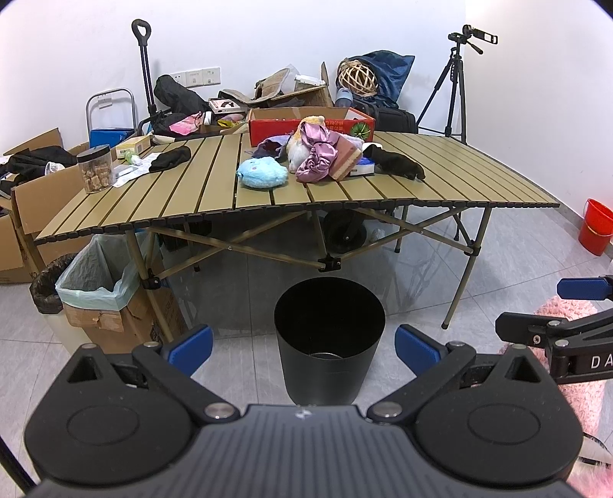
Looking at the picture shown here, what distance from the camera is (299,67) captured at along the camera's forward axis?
1206 millimetres

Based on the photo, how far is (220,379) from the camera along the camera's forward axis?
70.5 centimetres

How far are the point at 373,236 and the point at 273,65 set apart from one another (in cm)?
96.7

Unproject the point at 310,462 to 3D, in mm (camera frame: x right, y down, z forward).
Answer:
(1, 39, 44)

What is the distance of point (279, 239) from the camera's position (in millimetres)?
1245

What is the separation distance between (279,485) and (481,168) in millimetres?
832

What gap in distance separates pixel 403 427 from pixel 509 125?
282.0 centimetres

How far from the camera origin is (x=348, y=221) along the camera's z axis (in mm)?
1071

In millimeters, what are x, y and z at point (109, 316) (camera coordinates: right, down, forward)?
(-415, 127, 496)

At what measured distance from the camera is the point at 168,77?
1.061 m

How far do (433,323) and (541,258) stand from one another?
907mm

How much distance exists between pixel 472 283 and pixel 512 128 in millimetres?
1894

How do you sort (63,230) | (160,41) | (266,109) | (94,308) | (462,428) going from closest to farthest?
1. (462,428)
2. (63,230)
3. (94,308)
4. (266,109)
5. (160,41)

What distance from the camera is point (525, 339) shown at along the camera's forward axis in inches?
5.02

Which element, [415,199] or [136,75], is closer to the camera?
[415,199]

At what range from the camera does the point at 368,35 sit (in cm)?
113.1

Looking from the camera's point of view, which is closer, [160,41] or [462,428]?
[462,428]

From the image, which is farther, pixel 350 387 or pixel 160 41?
pixel 160 41

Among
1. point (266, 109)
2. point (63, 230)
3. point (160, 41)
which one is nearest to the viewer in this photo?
point (63, 230)

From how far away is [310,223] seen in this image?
4.475 feet

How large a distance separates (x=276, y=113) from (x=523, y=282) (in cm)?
122.7

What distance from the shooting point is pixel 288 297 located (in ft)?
1.961

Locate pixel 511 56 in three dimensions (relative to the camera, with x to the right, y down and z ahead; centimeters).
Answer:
(180.6, -175.7, 151.6)
